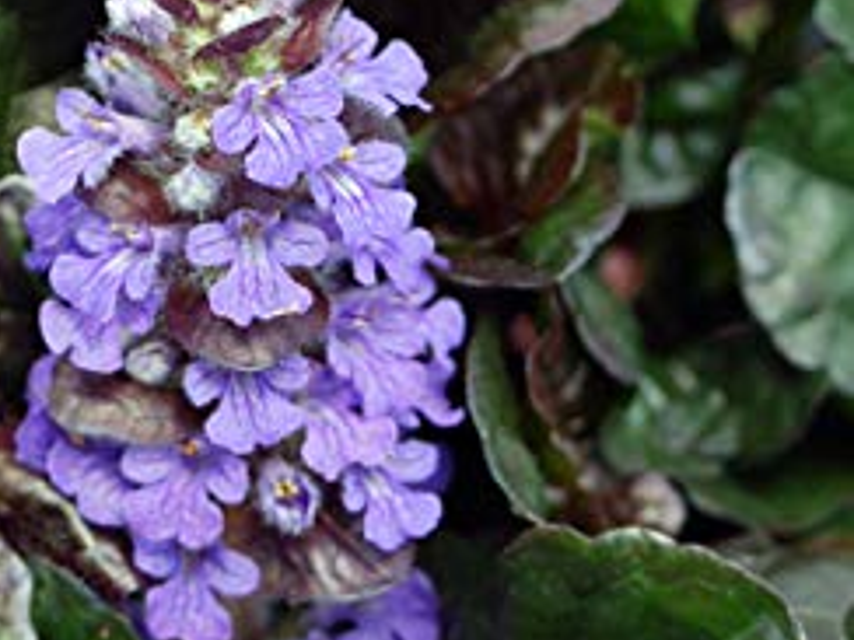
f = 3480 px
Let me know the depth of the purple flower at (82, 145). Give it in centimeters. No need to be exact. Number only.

37

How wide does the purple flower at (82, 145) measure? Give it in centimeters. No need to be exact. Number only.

1

